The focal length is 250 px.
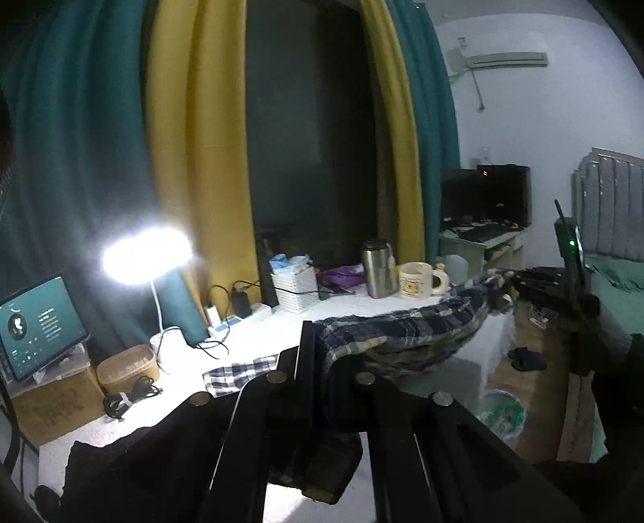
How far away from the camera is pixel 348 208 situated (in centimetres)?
90.0

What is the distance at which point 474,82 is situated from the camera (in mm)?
1346

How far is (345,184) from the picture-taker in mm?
871

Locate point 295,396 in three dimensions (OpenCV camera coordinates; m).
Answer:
(-0.009, 0.044, 0.075)

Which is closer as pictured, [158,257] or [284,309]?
[158,257]

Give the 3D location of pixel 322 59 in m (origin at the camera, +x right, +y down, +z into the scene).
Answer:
(0.005, -0.784, 0.691)

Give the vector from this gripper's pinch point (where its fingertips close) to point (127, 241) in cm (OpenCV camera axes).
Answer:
(-36.1, -8.2, 22.6)

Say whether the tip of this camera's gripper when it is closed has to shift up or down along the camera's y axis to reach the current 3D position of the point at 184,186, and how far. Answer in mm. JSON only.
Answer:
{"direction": "up", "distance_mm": 203}

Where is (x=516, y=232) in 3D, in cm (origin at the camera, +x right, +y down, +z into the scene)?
(127.7, -22.5, 123.4)

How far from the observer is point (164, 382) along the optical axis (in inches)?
16.12

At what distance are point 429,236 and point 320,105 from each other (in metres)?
0.71

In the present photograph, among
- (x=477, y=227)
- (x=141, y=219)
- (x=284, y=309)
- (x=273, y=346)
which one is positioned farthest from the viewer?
(x=477, y=227)

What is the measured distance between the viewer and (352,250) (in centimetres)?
94.7

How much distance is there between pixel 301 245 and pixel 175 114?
0.56 meters

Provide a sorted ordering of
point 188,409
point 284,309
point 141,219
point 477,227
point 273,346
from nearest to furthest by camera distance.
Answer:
point 188,409, point 141,219, point 273,346, point 284,309, point 477,227

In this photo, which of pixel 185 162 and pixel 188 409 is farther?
pixel 185 162

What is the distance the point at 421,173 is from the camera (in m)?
0.93

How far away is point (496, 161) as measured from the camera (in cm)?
146.0

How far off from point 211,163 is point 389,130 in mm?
684

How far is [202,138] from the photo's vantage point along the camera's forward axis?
444 millimetres

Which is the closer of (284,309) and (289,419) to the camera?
(289,419)

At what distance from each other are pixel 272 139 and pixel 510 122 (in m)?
1.88

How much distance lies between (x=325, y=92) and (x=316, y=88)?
37mm

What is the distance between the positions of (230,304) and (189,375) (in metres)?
0.23

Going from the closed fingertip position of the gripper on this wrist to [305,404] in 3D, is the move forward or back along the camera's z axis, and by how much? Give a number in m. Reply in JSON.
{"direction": "back", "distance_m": 0.060}

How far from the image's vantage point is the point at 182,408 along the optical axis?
0.06 metres

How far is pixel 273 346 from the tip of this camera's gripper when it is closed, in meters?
0.44
